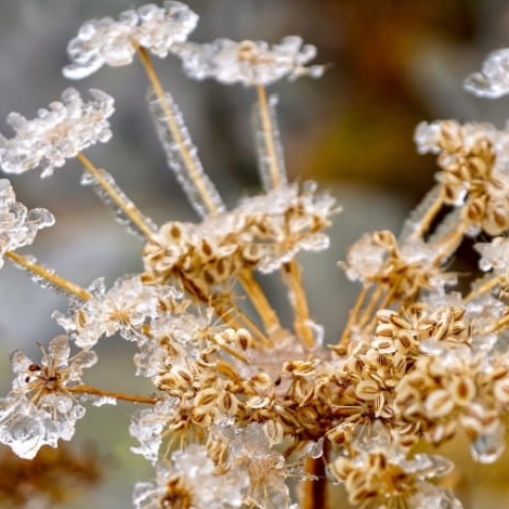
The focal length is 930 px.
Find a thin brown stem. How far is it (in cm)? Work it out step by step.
Position in the image: (177, 133)
Opposite edges: (138, 47), (213, 213)
Apparent span = sqrt((213 - 138)^2 + (213 - 47)^2) = 182 px
Real span: about 2.9 cm
Distance = focal length * real span / apparent span = 930 * 2.9 / 182 = 14.8 cm
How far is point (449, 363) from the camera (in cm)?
10.1
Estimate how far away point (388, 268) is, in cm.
13.4
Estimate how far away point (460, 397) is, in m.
0.10
